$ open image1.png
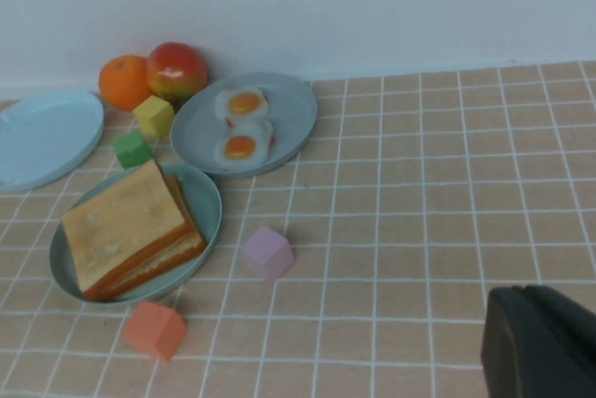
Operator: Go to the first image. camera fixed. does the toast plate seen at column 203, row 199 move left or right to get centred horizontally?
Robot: Right
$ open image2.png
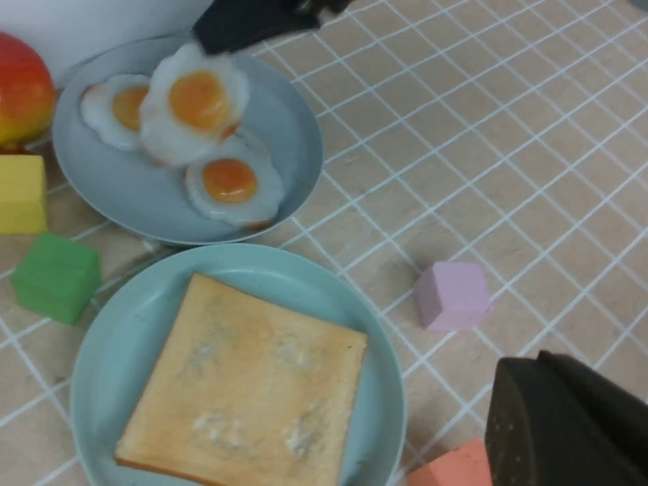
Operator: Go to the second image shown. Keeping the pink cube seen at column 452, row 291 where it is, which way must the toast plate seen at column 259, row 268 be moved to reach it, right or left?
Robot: Right
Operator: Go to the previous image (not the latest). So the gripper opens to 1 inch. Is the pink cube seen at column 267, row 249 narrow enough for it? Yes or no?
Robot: No
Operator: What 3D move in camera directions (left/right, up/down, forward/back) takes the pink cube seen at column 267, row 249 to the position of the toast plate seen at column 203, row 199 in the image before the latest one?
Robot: Left: 3.2 inches, then up: 1.9 inches, then forward: 3.9 inches
